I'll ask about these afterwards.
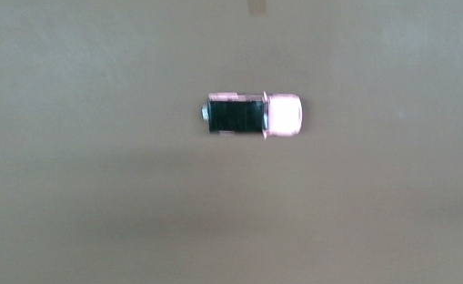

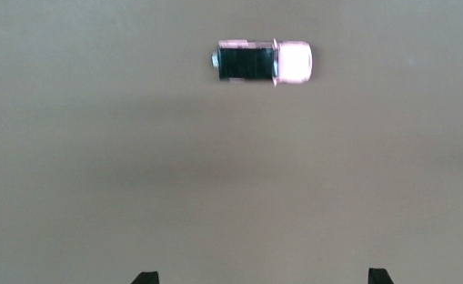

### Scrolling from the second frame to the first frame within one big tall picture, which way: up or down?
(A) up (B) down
A

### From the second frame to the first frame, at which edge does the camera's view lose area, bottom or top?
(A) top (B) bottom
B

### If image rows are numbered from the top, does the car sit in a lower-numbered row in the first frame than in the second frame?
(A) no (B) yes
A

